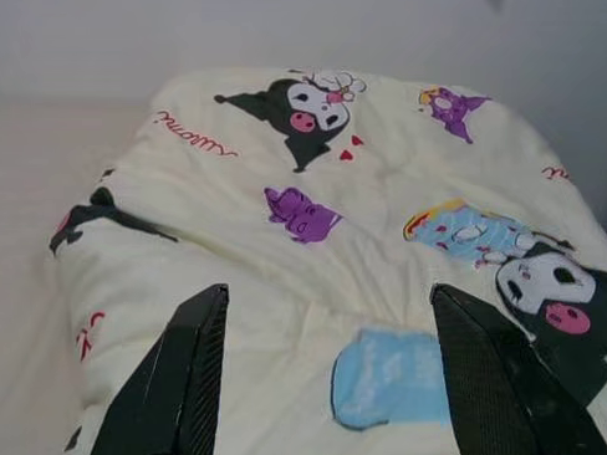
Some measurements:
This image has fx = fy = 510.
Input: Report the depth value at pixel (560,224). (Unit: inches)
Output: Looks like 24.5in.
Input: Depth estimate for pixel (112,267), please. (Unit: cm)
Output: Looks like 43.5cm.
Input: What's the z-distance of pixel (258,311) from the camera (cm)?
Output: Pixel (258,311) sits about 38.8cm away.
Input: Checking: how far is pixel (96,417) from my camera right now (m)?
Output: Approximately 0.354m.
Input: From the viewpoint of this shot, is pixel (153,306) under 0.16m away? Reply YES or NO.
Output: NO
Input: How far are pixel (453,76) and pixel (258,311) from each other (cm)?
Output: About 70.7cm, straight-line.
